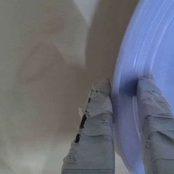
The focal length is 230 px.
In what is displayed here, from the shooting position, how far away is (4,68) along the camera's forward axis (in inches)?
5.07

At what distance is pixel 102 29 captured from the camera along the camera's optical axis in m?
0.113

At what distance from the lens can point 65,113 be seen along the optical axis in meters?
0.139

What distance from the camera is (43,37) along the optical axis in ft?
0.387

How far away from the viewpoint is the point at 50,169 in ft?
0.536

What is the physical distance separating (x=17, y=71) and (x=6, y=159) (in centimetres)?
6.9

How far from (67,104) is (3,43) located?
4.6 centimetres

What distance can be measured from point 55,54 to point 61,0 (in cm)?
2.6

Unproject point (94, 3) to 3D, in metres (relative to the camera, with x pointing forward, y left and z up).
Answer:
(0.109, -0.004, 0.038)

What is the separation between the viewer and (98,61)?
0.121 m

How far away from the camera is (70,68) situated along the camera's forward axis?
4.89 inches

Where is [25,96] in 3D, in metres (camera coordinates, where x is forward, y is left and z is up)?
(0.136, 0.035, -0.006)

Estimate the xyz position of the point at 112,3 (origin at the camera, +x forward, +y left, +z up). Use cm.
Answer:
(10.9, -1.2, 3.8)

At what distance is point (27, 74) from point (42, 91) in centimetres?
1.3

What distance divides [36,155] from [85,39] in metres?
0.088

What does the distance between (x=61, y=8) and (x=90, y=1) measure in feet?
0.045

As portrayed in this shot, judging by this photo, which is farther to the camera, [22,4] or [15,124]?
[15,124]

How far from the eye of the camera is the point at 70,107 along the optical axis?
5.38 inches

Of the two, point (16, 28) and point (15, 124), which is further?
point (15, 124)

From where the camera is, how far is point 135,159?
0.136 metres
